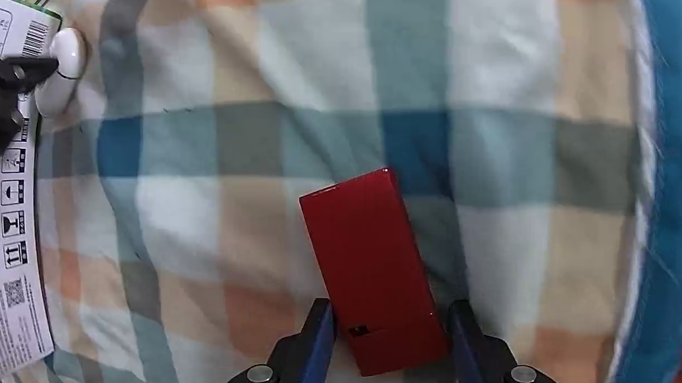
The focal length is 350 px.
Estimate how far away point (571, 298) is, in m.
0.101
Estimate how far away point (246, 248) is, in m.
0.114
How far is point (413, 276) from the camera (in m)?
0.103
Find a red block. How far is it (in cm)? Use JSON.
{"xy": [357, 220], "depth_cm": 10.2}
